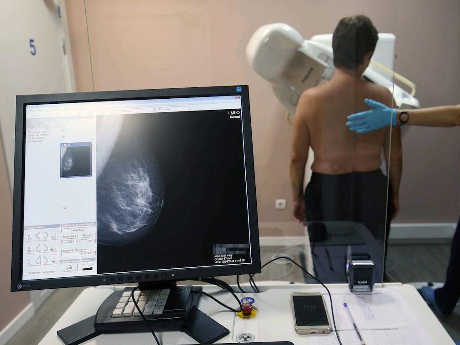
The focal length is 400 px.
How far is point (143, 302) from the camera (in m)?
0.815
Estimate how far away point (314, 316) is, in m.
0.826
